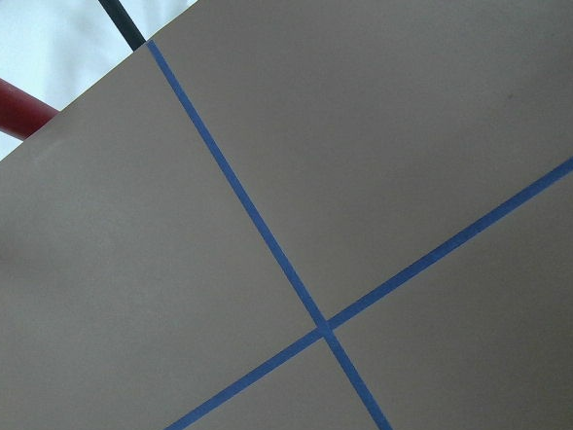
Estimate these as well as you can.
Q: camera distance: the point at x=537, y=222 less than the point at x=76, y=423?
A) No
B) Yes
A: B
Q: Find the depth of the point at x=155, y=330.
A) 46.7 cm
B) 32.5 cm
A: A
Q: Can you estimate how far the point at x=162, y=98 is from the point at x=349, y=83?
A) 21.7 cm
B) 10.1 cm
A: A
